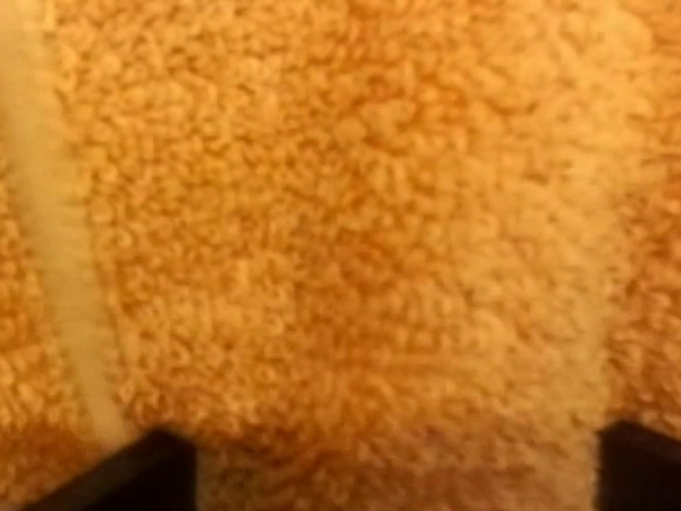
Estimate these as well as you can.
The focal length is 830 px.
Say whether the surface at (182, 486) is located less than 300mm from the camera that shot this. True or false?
True
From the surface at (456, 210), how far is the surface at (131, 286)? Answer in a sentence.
The Euclidean distance from the surface at (456, 210) to the surface at (131, 286) measures 51mm.
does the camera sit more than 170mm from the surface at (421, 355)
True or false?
False
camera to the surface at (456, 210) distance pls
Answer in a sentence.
The camera depth at the surface at (456, 210) is 130mm.
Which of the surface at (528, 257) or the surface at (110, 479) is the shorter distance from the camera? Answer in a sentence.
In the depth comparison of the surface at (528, 257) and the surface at (110, 479), the closer one is the surface at (110, 479).
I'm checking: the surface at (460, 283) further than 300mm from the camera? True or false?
False
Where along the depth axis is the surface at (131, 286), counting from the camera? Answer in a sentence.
From the viewpoint of this photo, the surface at (131, 286) is 126mm away.
